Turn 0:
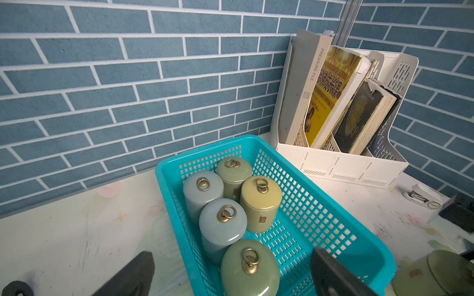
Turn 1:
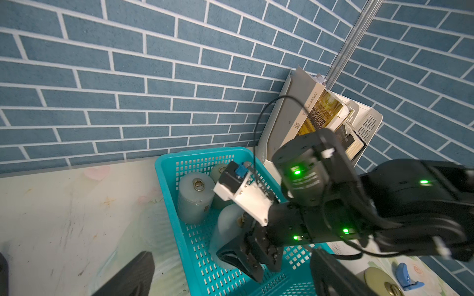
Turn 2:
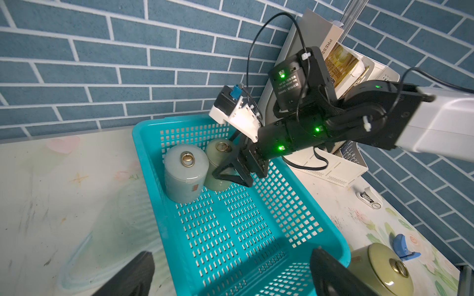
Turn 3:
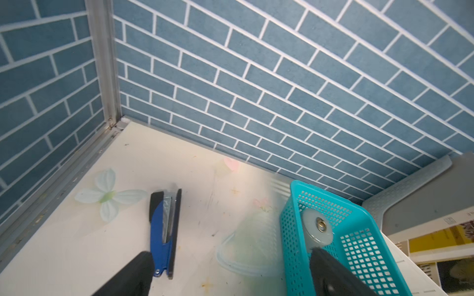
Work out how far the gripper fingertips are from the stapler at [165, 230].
263 mm away.
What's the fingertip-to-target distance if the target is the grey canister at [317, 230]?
About 336 mm straight-line.
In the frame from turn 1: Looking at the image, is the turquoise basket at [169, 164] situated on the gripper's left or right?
The turquoise basket at [169, 164]? left.
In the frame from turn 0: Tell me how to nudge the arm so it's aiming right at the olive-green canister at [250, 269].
25 mm right and 132 mm down should do it.
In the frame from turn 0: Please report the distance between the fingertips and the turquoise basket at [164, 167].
Around 285 mm to the turquoise basket at [164, 167].
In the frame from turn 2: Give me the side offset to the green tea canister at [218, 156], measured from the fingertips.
Looks like 27 mm left.
